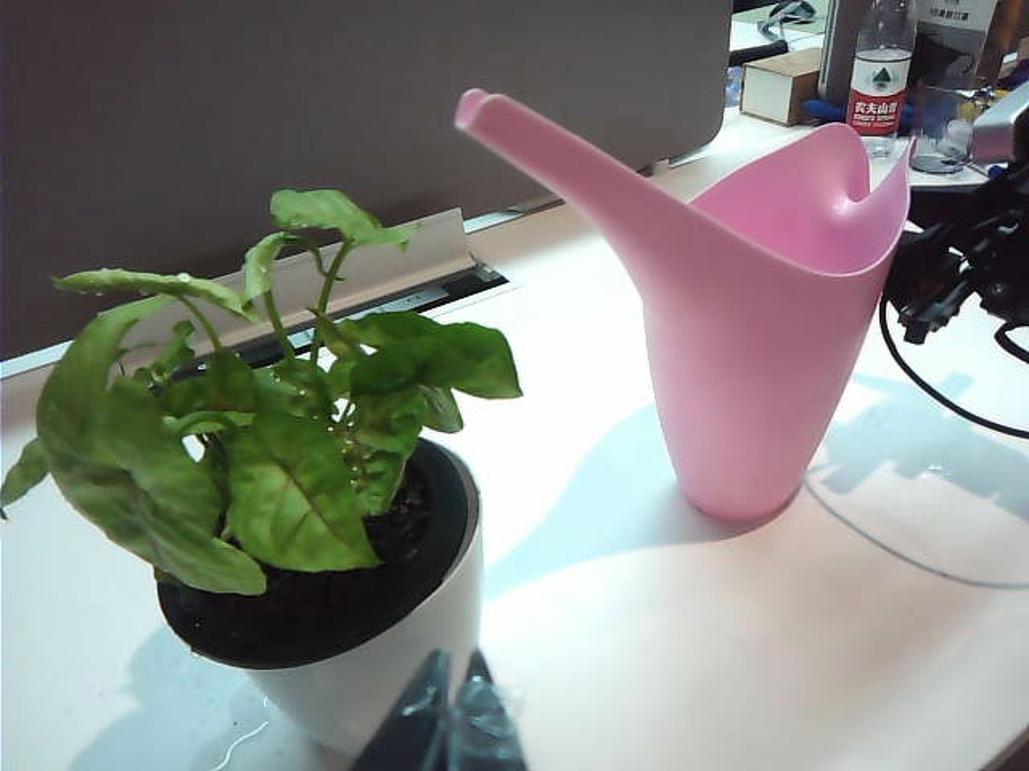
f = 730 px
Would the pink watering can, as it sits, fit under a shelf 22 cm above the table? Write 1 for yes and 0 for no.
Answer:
0
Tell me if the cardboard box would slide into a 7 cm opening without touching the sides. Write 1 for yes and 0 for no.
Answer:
0
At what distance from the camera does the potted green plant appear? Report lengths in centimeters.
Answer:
21.9
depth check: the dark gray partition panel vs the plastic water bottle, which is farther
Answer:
plastic water bottle
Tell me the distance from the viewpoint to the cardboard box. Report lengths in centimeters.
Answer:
109.3
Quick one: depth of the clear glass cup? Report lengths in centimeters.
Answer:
89.6
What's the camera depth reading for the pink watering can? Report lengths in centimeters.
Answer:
33.8
